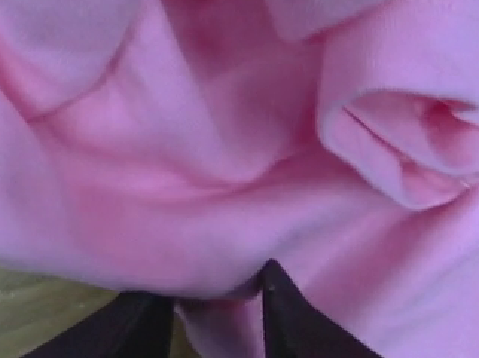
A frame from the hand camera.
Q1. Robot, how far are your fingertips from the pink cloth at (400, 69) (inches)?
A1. approximately 3 in

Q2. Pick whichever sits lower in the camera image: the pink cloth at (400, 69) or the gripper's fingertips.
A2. the gripper's fingertips

